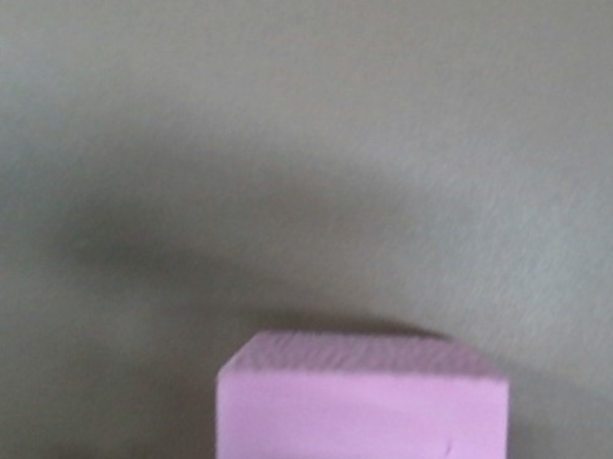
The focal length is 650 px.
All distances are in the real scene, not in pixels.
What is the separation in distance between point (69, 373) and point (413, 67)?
13.4cm

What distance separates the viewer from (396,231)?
0.188 meters

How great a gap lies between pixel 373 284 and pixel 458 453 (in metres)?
0.068

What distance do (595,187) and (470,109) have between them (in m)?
0.044

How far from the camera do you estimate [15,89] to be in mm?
196

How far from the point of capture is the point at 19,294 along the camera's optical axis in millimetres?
195

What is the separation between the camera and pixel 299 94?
0.625 feet

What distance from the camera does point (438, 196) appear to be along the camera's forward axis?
0.615ft

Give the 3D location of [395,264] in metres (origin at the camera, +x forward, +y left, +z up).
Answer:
(0.188, -0.026, -0.010)

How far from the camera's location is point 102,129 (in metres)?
0.194

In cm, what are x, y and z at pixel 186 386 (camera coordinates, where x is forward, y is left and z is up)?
(19.2, 3.5, -4.6)

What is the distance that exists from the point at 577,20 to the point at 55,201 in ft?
0.528

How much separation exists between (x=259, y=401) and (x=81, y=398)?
0.084m

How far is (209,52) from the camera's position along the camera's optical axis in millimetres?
192

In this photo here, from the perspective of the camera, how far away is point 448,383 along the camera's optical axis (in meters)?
0.131

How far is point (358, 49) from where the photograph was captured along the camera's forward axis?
19.0 centimetres

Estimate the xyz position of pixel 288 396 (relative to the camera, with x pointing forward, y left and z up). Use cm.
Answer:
(13.2, 0.4, -3.4)

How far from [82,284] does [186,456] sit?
5.9 centimetres
